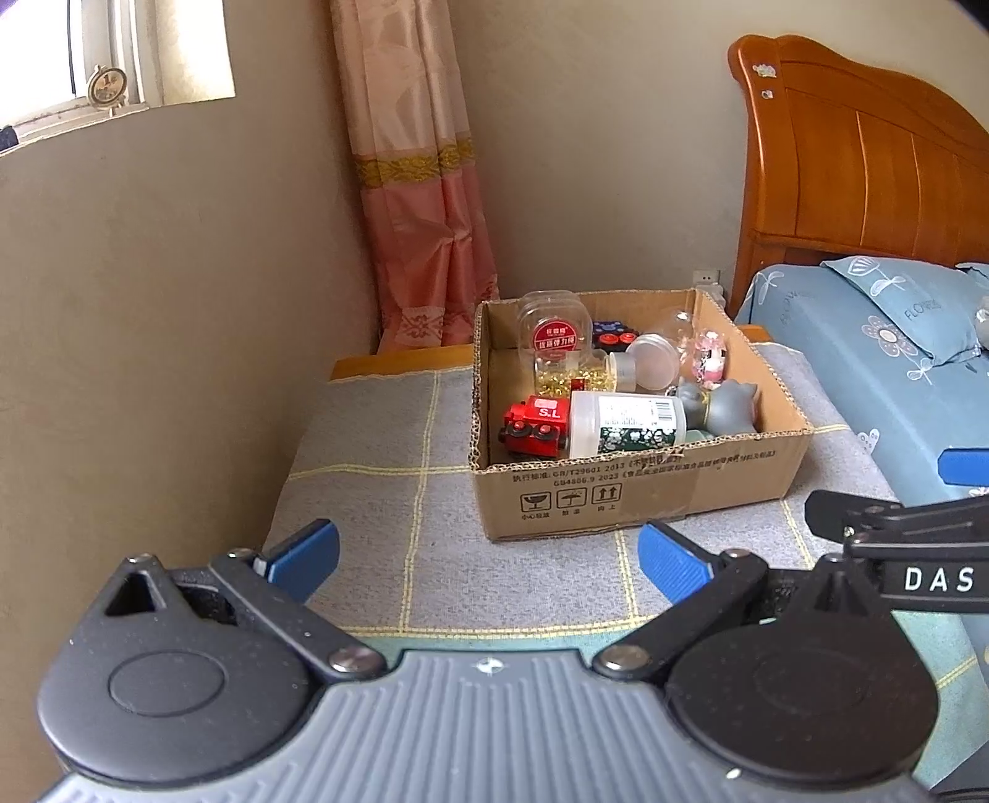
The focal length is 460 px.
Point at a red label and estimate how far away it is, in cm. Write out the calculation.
Position in the image: (554, 335)
Edge pixels: (532, 336), (576, 334)
Apparent size = sqrt((576 - 532)^2 + (336 - 334)^2) = 44 px
True size ≈ 4.2 cm
Distance from the camera = focal length * true size / apparent size = 460 * 4.2 / 44 = 43.9 cm
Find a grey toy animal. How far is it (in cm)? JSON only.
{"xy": [722, 411], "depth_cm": 34.1}
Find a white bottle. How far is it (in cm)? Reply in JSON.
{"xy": [606, 422], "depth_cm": 31.0}
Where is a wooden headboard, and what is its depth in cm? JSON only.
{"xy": [836, 154], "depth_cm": 77.3}
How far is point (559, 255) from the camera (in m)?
1.164
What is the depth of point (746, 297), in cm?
100.2
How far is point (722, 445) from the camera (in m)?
0.276
